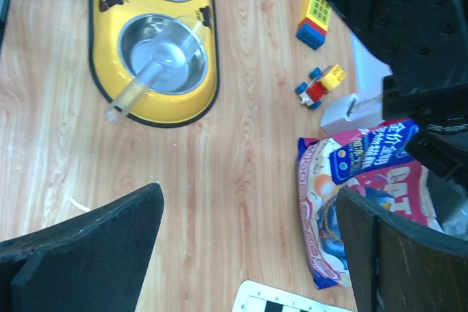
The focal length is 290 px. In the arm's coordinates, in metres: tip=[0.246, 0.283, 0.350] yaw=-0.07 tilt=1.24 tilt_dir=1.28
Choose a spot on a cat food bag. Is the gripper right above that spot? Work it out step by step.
Cat food bag: at (360, 160)
Going straight down, the gripper lands at: (133, 226)
Error right in the picture ~ 0.269 m
Error up in the picture ~ 0.094 m
Picture right, in the arm's axes = (cos(yaw), sin(yaw)) = (cos(-0.07), sin(-0.07)) = (0.998, -0.070)
Picture up, in the arm's axes = (-sin(yaw), cos(yaw)) = (0.070, 0.998)
Move = error right * picture right + error up * picture up = 0.269 * (0.998, -0.070) + 0.094 * (0.070, 0.998) = (0.275, 0.075) m
New position = tip + move = (0.246, 0.283) + (0.275, 0.075) = (0.521, 0.358) m
Distance to move = sqrt(0.275**2 + 0.075**2) = 0.285 m
Lined up (within 0.02 m)? 0.285 >= 0.02, so no
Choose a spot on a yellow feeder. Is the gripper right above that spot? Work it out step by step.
Yellow feeder: at (129, 17)
Going straight down, the gripper lands at: (133, 226)
Error right in the picture ~ -0.051 m
Error up in the picture ~ 0.307 m
Picture right, in the arm's axes = (cos(yaw), sin(yaw)) = (cos(-0.07), sin(-0.07)) = (0.998, -0.070)
Picture up, in the arm's axes = (-sin(yaw), cos(yaw)) = (0.070, 0.998)
Move = error right * picture right + error up * picture up = -0.051 * (0.998, -0.070) + 0.307 * (0.070, 0.998) = (-0.029, 0.310) m
New position = tip + move = (0.246, 0.283) + (-0.029, 0.310) = (0.217, 0.593) m
Distance to move = sqrt((-0.029)**2 + 0.310**2) = 0.311 m
Lined up (within 0.02 m)? 0.311 >= 0.02, so no
